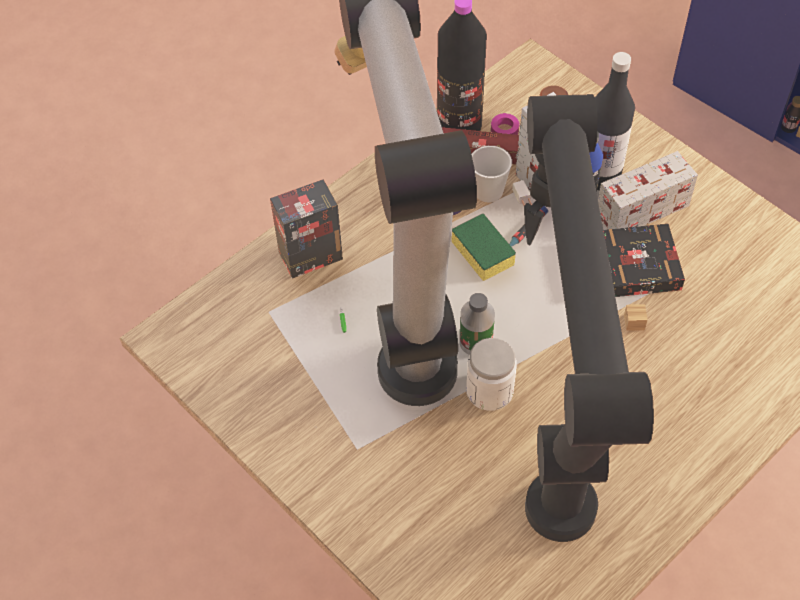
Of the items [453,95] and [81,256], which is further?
[81,256]

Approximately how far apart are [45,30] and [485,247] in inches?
82.57

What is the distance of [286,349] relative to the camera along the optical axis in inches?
83.13

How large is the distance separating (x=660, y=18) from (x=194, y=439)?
1.89 metres

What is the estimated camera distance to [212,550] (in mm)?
2777

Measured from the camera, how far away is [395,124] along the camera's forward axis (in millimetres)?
1617

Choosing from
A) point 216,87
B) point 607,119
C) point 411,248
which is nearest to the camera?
point 411,248

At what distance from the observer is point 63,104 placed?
3.55 m

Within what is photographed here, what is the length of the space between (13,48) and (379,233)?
1924 mm

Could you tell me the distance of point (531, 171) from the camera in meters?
2.25

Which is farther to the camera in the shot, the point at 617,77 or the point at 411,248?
the point at 617,77

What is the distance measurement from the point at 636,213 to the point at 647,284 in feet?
0.46

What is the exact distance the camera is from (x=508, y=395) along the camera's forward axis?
2012 millimetres

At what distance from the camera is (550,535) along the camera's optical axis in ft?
6.20

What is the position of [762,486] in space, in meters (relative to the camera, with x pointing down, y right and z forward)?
(0.428, 0.833, 2.843)

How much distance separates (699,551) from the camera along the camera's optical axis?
275.6 cm

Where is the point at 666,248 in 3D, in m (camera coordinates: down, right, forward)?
(-0.091, 0.469, 2.176)
